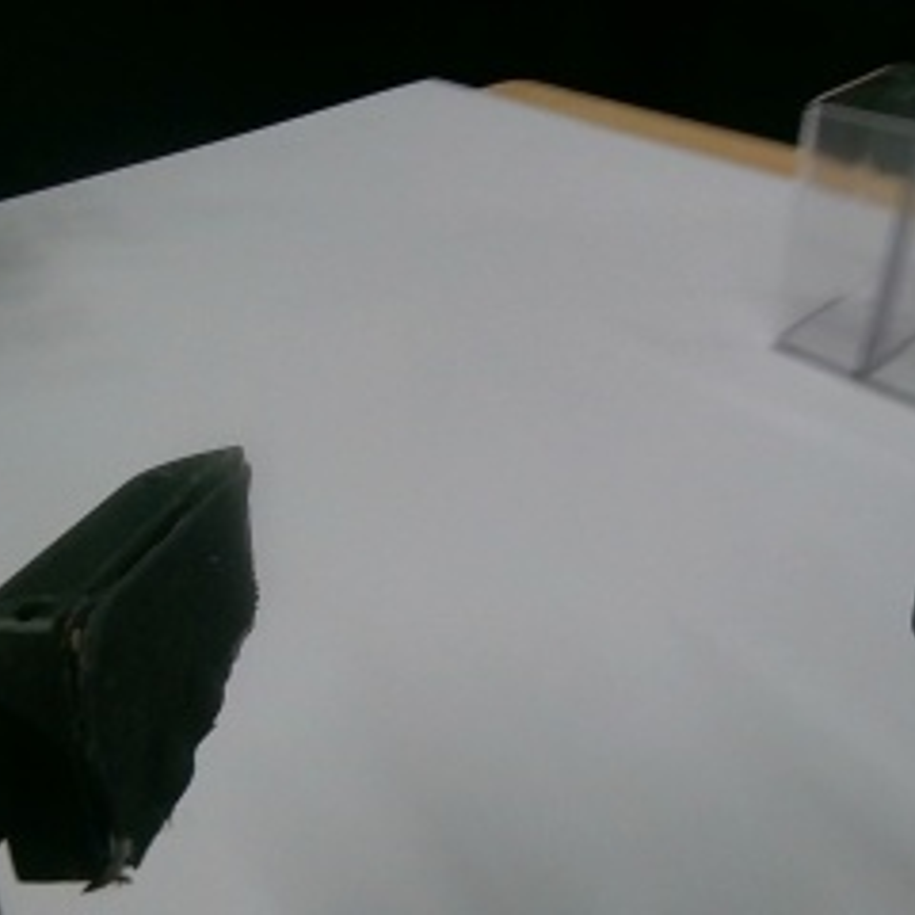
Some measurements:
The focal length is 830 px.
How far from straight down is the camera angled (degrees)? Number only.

51

